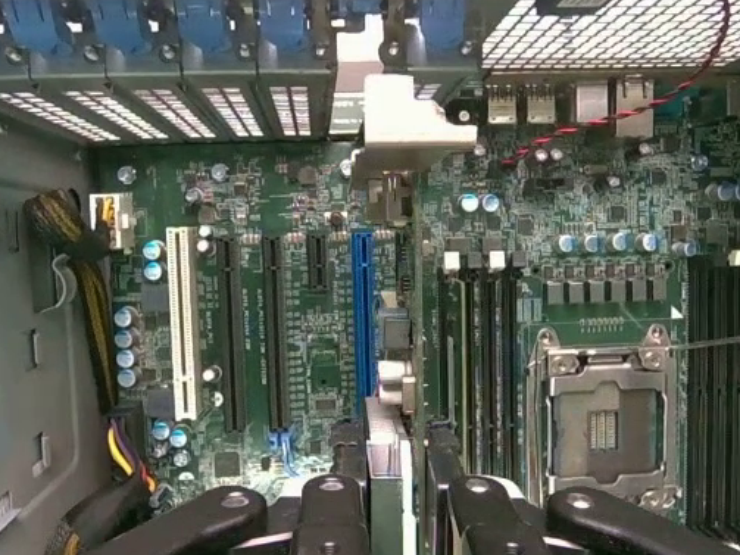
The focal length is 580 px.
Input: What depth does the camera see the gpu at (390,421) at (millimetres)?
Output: about 149 millimetres
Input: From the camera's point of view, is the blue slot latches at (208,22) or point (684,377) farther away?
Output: point (684,377)
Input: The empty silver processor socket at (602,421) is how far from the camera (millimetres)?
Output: about 279 millimetres
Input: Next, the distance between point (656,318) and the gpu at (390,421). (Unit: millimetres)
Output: about 188 millimetres
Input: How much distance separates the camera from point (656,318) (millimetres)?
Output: about 281 millimetres
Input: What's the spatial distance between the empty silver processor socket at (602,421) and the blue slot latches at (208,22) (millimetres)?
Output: about 244 millimetres
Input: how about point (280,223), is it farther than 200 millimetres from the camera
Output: yep
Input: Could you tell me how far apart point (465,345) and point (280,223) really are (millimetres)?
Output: about 103 millimetres
